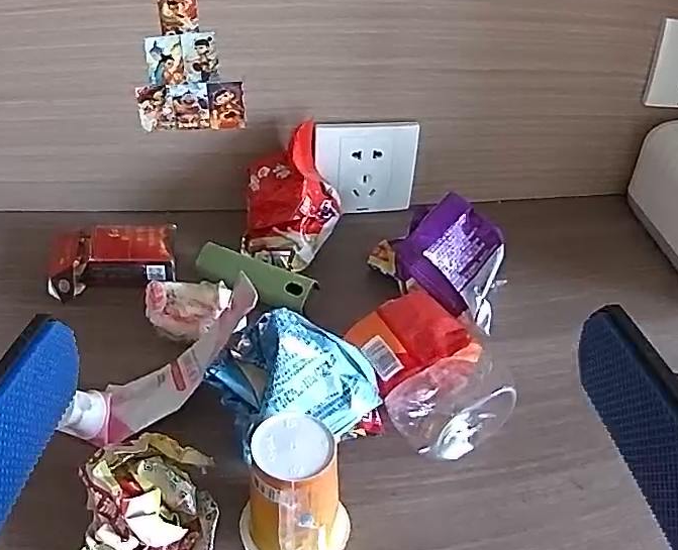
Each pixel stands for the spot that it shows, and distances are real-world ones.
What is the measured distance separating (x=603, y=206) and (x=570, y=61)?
6.15 inches

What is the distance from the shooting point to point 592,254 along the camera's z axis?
50.6cm

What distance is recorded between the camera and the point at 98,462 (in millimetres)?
282

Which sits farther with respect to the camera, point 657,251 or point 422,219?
point 657,251

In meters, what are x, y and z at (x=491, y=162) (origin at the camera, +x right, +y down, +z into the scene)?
(0.135, -0.096, 0.530)

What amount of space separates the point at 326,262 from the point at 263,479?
25.0cm

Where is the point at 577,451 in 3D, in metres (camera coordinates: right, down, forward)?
(0.147, 0.117, 0.362)

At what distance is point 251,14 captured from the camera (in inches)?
16.50

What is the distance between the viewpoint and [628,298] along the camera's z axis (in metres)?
0.47

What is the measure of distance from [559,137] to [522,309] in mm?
169

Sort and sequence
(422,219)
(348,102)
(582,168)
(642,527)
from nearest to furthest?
(642,527), (422,219), (348,102), (582,168)

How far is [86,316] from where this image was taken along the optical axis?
1.402 feet

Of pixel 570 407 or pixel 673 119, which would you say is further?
pixel 673 119

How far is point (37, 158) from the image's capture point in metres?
0.48

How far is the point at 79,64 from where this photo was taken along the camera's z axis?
42.8cm

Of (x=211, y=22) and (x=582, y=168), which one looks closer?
(x=211, y=22)

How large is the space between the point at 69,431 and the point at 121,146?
9.77 inches

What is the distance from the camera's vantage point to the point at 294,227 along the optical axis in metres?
0.46

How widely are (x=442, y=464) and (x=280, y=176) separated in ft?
0.79

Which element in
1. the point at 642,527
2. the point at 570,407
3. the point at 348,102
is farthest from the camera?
the point at 348,102

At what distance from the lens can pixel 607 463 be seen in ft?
1.16

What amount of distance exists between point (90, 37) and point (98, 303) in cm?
20.0

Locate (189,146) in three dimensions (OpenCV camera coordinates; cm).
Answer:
(-12.2, -10.2, 48.8)
